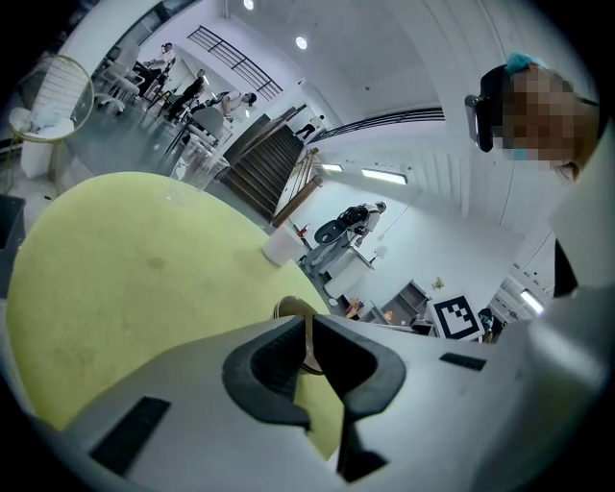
Please tell me the depth of the point at (398,274) as seen from the camera. Answer in cm.
approx. 191 centimetres
I want to know how far the point at (392,177) is from the point at (267,185). Answer in cm.
approx. 248 centimetres
closer one? the point at (306,379) / the point at (260,156)
the point at (306,379)
Camera distance of the point at (392,177)? Answer in cm.
approx. 225 centimetres
Judging from the image, how far is the point at (306,379) from the point at (260,156)? Answer in cm.
approx. 388 centimetres
camera to the point at (300,270) distance pls
Answer in cm.
approx. 53 centimetres
What's the depth of the point at (267,185) in this frame? Answer in cm.
approx. 295 centimetres
what depth is the point at (255,199) at
Answer in cm.
approx. 254 centimetres
